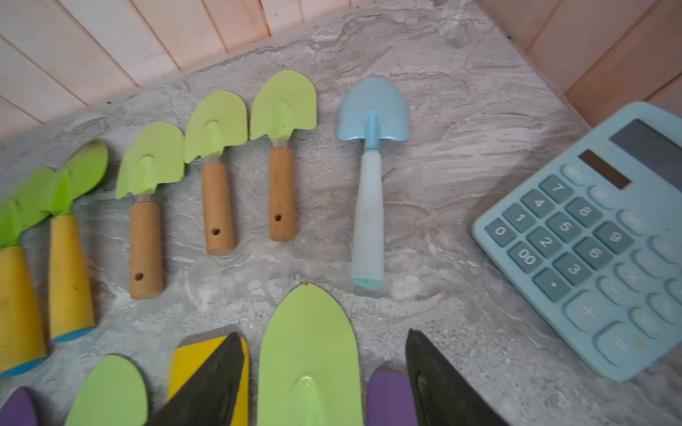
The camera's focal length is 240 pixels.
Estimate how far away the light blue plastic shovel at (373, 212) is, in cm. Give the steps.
True size ≈ 19.8 cm
Opposite edges: (373, 77), (373, 288)
Size in pixels = 288 - 77 = 211 px
Distance from the camera = focal length × true size / size in pixels = 240 × 19.8 / 211 = 22.5 cm
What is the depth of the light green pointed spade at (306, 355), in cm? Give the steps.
True size ≈ 7.4 cm
Opposite edges: (260, 355), (358, 355)
Size in pixels = 358 - 260 = 98 px
Distance from the camera = focal length × true size / size in pixels = 240 × 7.4 / 98 = 18.1 cm
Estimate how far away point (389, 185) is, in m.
0.219
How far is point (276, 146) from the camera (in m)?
0.222
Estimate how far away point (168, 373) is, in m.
0.192
